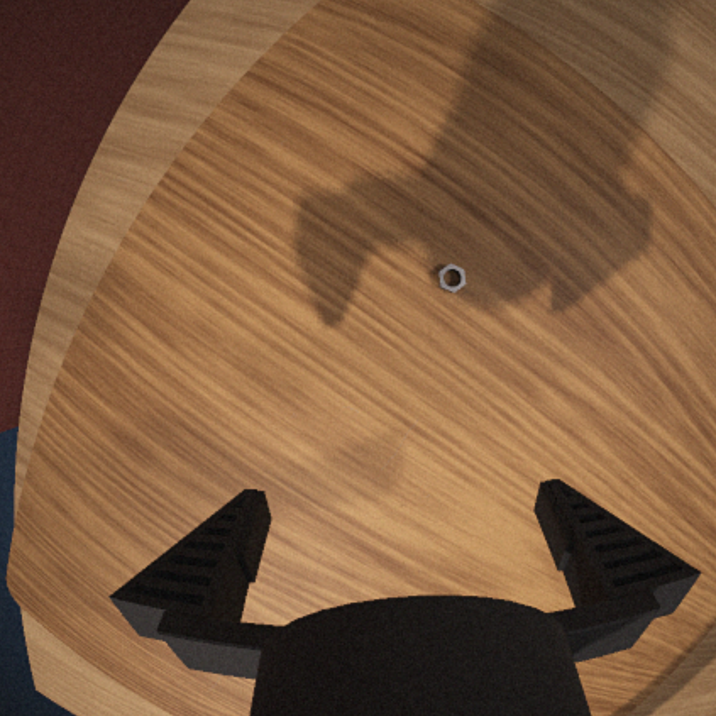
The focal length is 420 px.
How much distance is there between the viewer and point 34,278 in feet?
1.61

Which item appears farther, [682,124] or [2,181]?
[2,181]

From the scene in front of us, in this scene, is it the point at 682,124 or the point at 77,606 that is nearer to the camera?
the point at 682,124

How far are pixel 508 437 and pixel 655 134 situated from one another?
0.17 metres

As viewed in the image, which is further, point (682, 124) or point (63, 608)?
point (63, 608)

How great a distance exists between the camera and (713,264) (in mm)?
151

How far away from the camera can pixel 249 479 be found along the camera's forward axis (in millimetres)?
165

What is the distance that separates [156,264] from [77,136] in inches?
20.09

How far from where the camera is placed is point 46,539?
17.2 centimetres

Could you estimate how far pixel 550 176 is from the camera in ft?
0.49

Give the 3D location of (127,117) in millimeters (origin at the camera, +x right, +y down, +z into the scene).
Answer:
(-109, -110, 152)

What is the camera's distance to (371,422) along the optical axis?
0.16 meters

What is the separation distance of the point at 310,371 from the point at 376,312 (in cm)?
3.4

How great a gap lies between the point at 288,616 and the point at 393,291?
0.16m

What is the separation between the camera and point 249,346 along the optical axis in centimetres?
16.0

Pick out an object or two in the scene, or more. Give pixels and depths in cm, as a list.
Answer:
- nut [457,271]: 15.1 cm

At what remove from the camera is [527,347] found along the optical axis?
0.516ft

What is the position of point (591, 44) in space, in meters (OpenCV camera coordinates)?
(0.110, -0.158, 0.143)
